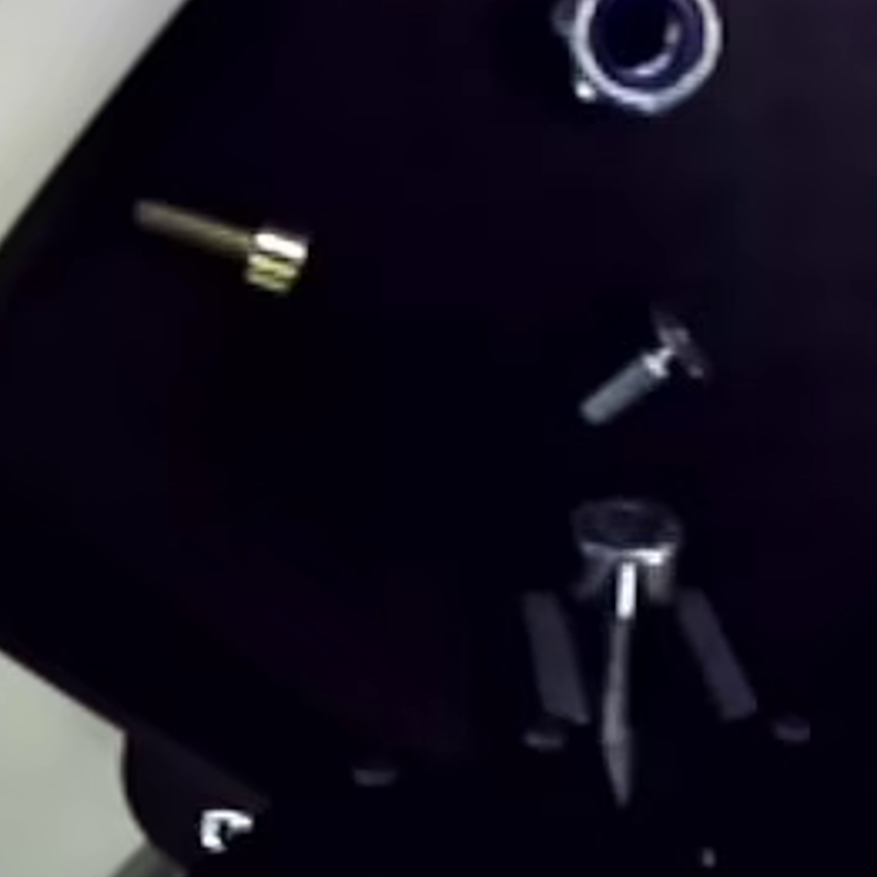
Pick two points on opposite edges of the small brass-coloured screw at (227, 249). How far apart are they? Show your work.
Real size ≈ 1.9 cm
Endpoints: (146, 229), (299, 267)
Apparent size = √((299 - 146)² + (267 - 229)²) = 158 px
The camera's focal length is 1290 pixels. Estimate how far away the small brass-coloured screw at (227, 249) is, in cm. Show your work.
Depth = focal length · real size / apparent size = 1290 · 1.9 / 158 = 15.5 cm
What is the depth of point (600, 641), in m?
0.17
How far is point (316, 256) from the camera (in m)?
0.16
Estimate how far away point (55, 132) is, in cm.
15.2
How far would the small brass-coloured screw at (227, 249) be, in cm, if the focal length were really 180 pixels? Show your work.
Depth = focal length · real size / apparent size = 180 · 1.9 / 158 = 2.2 cm
